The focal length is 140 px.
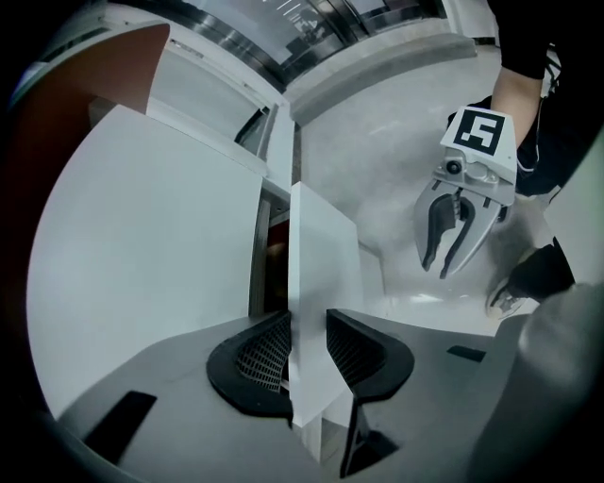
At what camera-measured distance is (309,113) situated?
1040 millimetres

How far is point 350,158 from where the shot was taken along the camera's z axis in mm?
733

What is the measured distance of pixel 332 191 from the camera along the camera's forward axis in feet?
2.482

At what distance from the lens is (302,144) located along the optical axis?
1.063 meters

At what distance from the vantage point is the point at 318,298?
0.354 ft

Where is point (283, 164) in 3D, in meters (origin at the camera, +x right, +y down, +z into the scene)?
(-0.140, -0.488, 0.844)

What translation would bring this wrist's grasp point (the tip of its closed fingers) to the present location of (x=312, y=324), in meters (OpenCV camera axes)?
(-0.003, 0.010, -0.011)

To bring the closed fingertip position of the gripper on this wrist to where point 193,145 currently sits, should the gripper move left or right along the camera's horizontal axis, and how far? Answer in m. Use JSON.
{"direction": "left", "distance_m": 0.079}

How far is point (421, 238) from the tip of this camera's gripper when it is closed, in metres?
0.144

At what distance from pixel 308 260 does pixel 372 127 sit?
3.242ft

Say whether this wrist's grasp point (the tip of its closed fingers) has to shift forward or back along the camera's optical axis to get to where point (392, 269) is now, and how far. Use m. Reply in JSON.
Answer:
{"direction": "forward", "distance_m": 0.377}

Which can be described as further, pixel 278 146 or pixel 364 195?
pixel 278 146

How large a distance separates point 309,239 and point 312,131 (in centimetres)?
130.1

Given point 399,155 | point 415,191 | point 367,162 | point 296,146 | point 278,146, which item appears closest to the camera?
point 415,191

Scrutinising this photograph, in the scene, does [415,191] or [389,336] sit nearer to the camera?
[389,336]

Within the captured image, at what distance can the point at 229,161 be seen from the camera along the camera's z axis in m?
0.084

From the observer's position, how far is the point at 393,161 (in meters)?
0.574

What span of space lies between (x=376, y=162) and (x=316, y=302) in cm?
77.2

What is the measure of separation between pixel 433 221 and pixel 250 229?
0.192 meters

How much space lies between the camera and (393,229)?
1.709 ft

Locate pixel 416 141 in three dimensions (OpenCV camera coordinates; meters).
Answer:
(0.539, -0.483, 0.508)

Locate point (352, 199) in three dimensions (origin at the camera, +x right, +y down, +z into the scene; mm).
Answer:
(231, -205, 672)

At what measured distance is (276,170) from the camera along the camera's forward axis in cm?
78.8

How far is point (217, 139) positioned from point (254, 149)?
497mm

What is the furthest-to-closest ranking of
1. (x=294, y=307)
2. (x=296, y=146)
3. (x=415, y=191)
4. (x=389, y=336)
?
1. (x=296, y=146)
2. (x=415, y=191)
3. (x=294, y=307)
4. (x=389, y=336)

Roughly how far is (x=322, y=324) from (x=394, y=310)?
49.1 centimetres

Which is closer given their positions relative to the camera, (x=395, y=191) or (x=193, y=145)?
(x=193, y=145)
